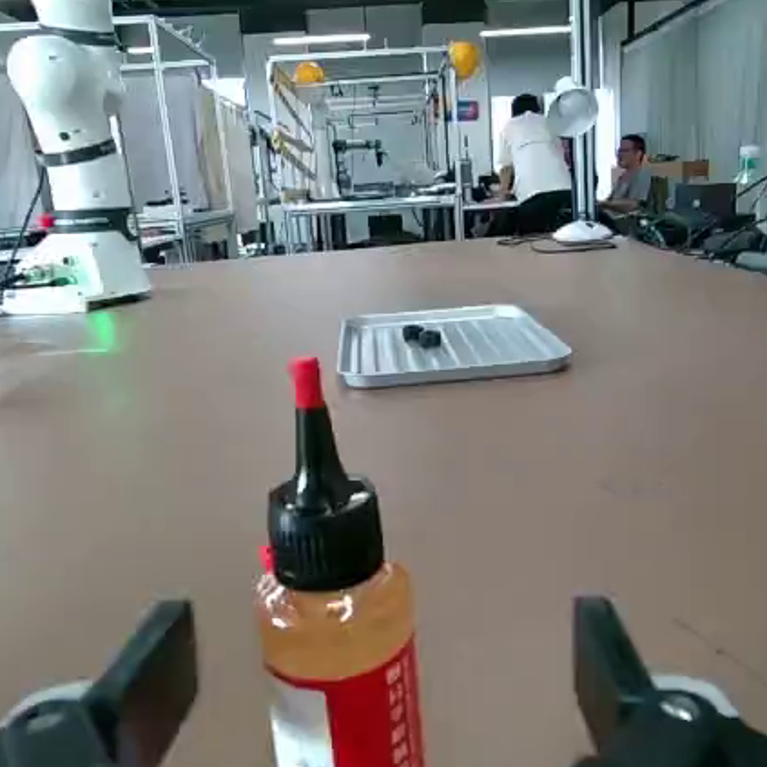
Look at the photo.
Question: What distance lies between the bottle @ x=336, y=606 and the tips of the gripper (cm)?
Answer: about 2.6cm

